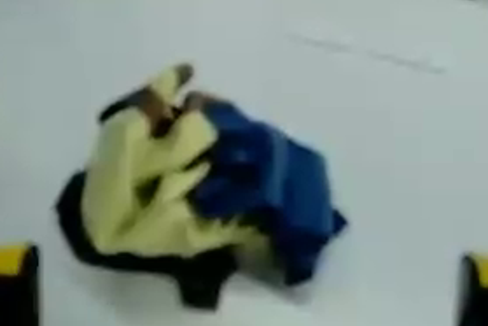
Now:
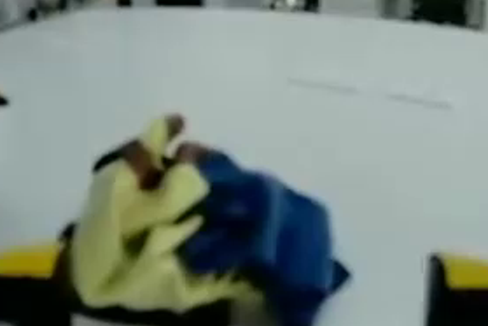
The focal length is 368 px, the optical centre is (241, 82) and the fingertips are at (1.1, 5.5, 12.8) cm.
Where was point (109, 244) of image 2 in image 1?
[120, 191]
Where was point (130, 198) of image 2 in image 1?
[141, 146]
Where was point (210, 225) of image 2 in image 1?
[217, 172]
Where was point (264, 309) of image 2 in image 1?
[269, 253]
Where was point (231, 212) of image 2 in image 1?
[238, 160]
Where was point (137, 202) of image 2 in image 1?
[148, 149]
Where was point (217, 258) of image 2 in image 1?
[225, 203]
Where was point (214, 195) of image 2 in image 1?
[222, 142]
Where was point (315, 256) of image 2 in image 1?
[316, 204]
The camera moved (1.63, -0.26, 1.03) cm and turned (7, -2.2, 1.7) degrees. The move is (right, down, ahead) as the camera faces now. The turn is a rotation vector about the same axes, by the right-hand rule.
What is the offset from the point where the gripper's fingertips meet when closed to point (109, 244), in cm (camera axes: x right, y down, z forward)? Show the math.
Match in image 1: (120, 191)
Lens distortion: too large to triangulate
Estimated depth: about 19.8 cm
Right of the camera: about -8.0 cm
Down from the camera: about 9.9 cm
Offset = (right, down, depth) - fingertips = (-8.0, 9.9, 19.8) - (1.1, 5.5, 12.8) = (-9.1, 4.4, 7.0) cm
Between the fingers? no
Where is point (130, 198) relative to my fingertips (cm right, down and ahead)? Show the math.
Match in image 1: (141, 146)
Lens distortion: too large to triangulate
Estimated depth: about 22.1 cm
Right of the camera: about -7.2 cm
Down from the camera: about 7.5 cm
Offset = (right, down, depth) - fingertips = (-7.2, 7.5, 22.1) - (1.1, 5.5, 12.8) = (-8.3, 2.0, 9.3) cm
Between the fingers? no
